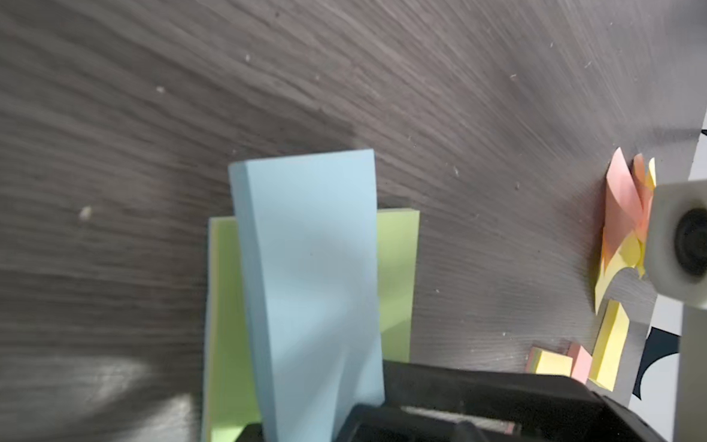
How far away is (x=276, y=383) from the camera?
85 mm

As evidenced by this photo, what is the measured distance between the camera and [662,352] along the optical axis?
67.3cm

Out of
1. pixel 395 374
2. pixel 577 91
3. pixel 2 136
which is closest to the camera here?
pixel 2 136

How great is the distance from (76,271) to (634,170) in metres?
0.414

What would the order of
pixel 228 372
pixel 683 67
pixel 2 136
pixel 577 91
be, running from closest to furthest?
pixel 2 136 < pixel 228 372 < pixel 577 91 < pixel 683 67

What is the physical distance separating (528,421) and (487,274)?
0.266ft

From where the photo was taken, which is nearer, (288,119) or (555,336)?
(288,119)

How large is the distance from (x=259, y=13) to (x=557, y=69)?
181 mm

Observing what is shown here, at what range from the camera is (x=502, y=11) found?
0.548 ft

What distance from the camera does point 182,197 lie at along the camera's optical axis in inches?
3.56

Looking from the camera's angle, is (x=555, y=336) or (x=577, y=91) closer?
(x=577, y=91)

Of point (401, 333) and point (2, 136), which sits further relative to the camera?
point (401, 333)

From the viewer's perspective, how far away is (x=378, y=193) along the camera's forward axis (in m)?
0.135

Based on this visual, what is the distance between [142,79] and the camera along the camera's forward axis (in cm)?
8.1

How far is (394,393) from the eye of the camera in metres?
0.132

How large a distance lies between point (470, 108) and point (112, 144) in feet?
0.428

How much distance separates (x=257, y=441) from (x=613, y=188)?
32.4 centimetres

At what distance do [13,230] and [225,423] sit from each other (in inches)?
2.45

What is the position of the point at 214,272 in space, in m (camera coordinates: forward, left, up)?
(0.095, 0.033, -0.011)

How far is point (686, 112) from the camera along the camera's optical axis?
20.18 inches

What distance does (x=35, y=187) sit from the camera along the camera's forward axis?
0.072m

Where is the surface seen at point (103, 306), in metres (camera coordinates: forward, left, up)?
(0.083, 0.052, -0.016)

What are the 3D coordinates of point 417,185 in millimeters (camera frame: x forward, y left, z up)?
(149, -24, 12)
